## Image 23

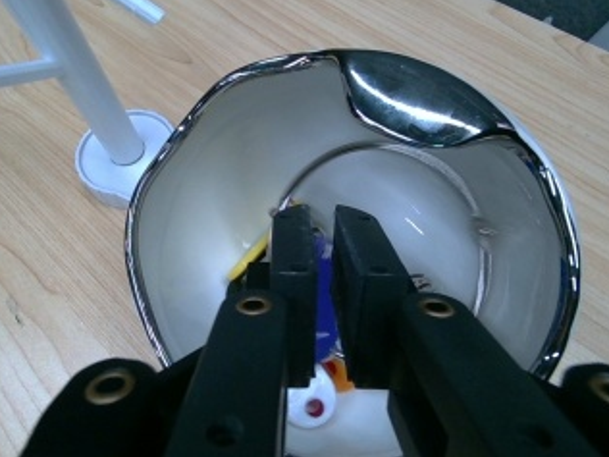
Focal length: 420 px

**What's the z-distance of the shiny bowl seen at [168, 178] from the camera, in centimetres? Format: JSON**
{"value_cm": 14.0}

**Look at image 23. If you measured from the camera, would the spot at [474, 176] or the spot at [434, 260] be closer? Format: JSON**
{"value": "spot at [474, 176]"}

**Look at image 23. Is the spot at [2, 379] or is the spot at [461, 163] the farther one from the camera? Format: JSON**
{"value": "spot at [2, 379]"}

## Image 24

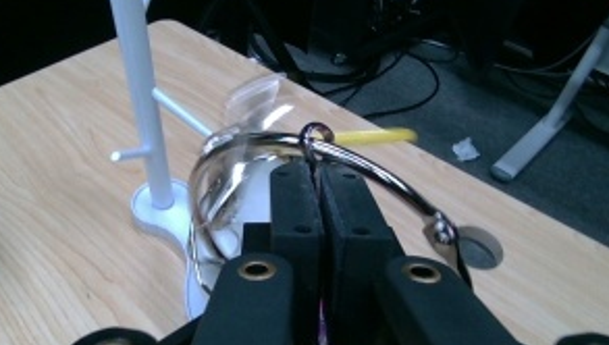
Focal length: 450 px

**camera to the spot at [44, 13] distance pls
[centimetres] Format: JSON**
{"value_cm": 107.8}

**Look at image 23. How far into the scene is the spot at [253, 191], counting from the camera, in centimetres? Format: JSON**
{"value_cm": 16.8}

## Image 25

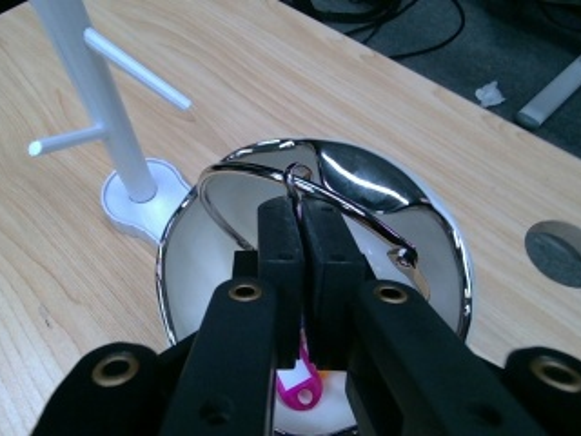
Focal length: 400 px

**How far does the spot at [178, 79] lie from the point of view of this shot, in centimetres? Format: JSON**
{"value_cm": 35.4}

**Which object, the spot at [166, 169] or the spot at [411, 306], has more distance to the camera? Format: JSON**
{"value": "spot at [166, 169]"}

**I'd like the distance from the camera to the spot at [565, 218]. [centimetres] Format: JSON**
{"value_cm": 28.9}

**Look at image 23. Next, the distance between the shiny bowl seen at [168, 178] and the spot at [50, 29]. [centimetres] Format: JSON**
{"value_cm": 7.8}

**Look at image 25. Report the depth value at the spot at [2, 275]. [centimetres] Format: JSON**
{"value_cm": 25.3}

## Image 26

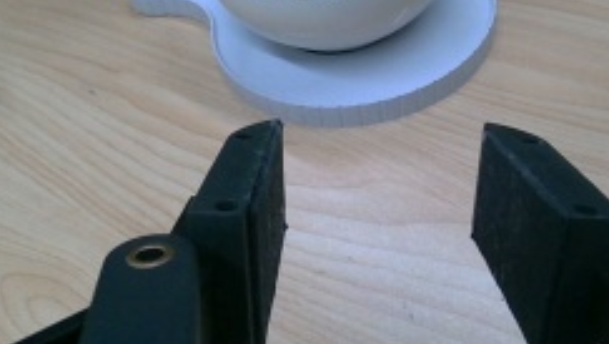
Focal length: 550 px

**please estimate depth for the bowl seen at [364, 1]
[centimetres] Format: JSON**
{"value_cm": 23.9}

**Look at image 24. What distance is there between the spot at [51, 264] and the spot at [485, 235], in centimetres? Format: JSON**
{"value_cm": 39.6}

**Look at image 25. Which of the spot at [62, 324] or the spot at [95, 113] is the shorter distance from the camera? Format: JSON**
{"value": "spot at [95, 113]"}

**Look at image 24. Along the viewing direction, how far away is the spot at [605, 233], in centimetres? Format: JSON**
{"value_cm": 133.3}

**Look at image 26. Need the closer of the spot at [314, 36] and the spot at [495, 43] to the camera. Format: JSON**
{"value": "spot at [314, 36]"}

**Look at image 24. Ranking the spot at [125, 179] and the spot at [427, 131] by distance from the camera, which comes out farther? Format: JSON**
{"value": "spot at [427, 131]"}

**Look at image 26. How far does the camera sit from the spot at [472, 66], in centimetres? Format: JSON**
{"value_cm": 28.2}

